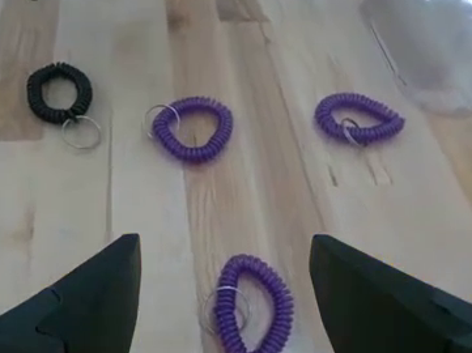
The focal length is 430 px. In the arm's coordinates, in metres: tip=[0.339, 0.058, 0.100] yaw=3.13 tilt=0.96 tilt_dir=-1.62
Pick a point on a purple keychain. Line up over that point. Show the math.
Purple keychain: pixel (252, 311)
Spot straight below the gripper: (195, 347)
Offset right in the image ≈ 0.029 m
Offset up in the image ≈ 0.017 m
Image right, in the arm's axes = (cos(yaw), sin(yaw)) = (cos(3.13), sin(3.13)) = (-1.000, 0.012)
Image up, in the arm's axes = (-sin(yaw), cos(yaw)) = (-0.012, -1.000)
Move = offset right × image right + offset up × image up = 0.029 × (-1.000, 0.012) + 0.017 × (-0.012, -1.000) = (-0.029, -0.017) m
Goal = tip + move = (0.339, 0.058) + (-0.029, -0.017) = (0.310, 0.041) m
Length of the move = √((-0.029)² + (-0.017)²) = 0.034 m
Already lined up (within 0.02 m)? 0.034 ≥ 0.02, so no
